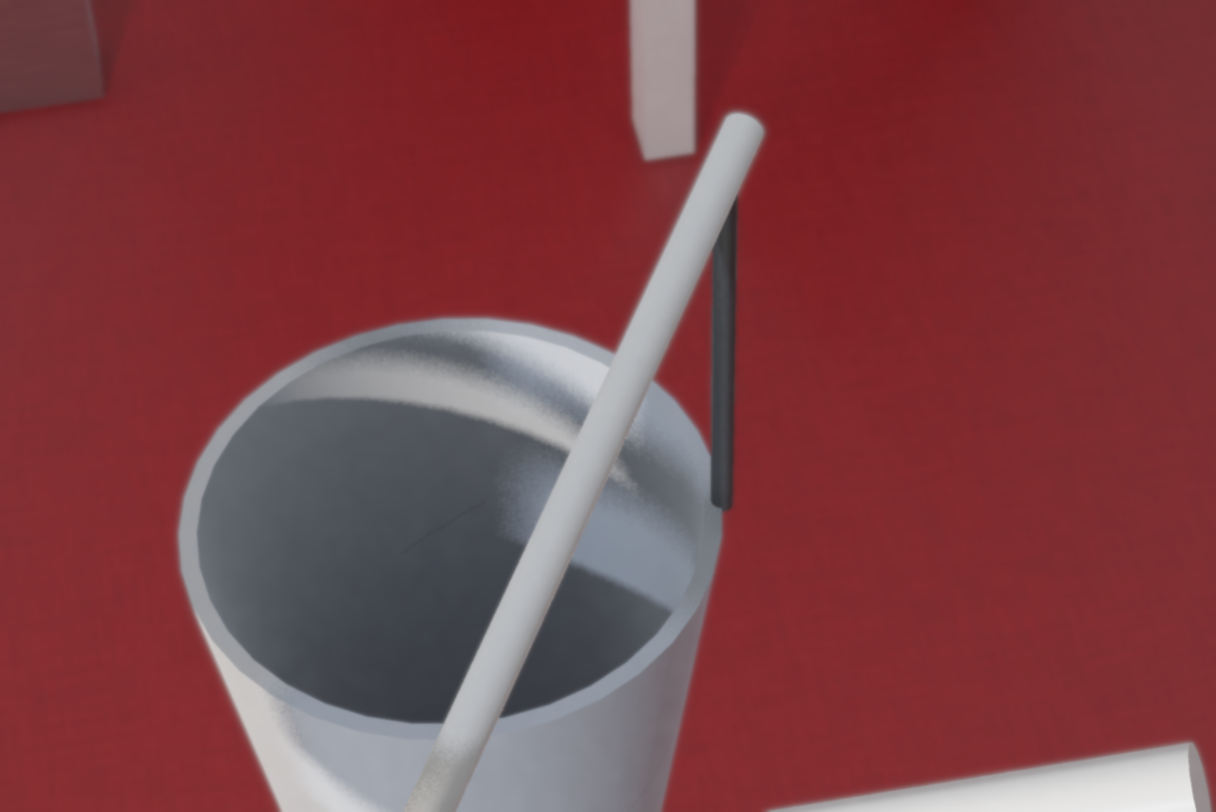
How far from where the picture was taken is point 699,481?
0.502 metres

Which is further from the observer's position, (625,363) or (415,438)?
(415,438)

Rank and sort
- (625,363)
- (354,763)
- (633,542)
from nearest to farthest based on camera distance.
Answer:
1. (625,363)
2. (354,763)
3. (633,542)

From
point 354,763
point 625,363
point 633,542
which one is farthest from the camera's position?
point 633,542

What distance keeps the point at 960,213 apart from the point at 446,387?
1.686 m

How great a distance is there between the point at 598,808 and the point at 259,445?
8.5 cm

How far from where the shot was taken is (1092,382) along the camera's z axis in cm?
208.0

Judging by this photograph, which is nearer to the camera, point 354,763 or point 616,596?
point 354,763

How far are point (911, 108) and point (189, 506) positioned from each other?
71.03 inches

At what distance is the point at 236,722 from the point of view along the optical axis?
1.906 meters

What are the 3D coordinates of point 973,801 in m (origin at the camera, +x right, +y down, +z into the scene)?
(0.033, 0.036, 0.277)

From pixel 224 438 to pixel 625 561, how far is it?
0.078 m

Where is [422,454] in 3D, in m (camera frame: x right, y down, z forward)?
(-0.033, 0.009, 0.543)

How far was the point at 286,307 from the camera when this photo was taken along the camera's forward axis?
2143 mm

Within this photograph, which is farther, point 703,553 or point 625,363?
point 703,553

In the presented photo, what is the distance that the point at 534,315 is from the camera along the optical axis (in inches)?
83.96

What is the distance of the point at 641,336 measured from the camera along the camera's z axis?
42.3cm

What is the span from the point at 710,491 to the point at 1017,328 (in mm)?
1638

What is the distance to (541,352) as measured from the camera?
1.723ft

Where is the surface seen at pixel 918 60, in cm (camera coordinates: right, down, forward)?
(23.5, -26.2, 230.0)

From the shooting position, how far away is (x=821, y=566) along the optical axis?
1978 mm

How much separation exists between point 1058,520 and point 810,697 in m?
0.220

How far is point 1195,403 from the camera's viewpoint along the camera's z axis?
206.5 centimetres
